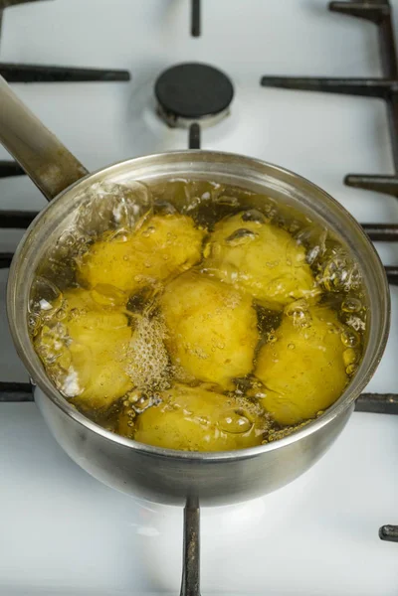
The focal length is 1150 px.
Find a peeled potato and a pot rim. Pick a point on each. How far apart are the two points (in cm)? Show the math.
Peeled potato: pixel (199, 421), depth ≈ 56.4 cm
Pot rim: pixel (159, 451), depth ≈ 51.3 cm
Offset in the image plane ≈ 1.9 cm
Depth offset = 56.4 - 51.3 = 5.1 cm
Total distance = √(offset in the image plane² + depth offset²) = √(1.9² + 5.1²) = 5.4 cm
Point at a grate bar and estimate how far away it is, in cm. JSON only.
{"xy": [335, 85], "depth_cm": 77.4}
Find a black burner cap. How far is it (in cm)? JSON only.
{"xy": [193, 91], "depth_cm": 74.7}
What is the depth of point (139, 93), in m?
0.78
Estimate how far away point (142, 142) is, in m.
0.75
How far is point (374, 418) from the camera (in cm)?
64.1
